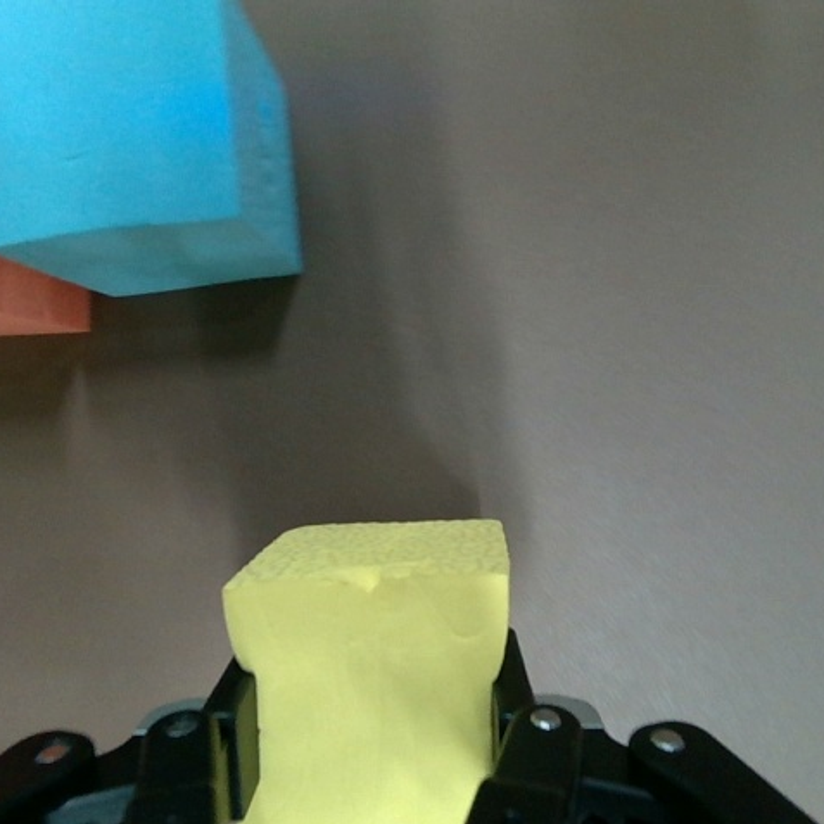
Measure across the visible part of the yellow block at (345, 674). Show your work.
Real span ≈ 4.9 cm
Endpoints: (256, 674), (496, 674)
Span in the image = 496 − 256 = 240 px
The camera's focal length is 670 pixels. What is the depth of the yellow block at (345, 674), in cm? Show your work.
Distance = focal length × real span / span in the image = 670 × 4.9 / 240 = 13.7 cm
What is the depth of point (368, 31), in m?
0.208
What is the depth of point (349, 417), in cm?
20.8
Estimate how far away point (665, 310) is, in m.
0.204
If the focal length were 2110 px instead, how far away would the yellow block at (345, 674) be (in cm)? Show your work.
Distance = focal length × real span / span in the image = 2110 × 4.9 / 240 = 43.1 cm
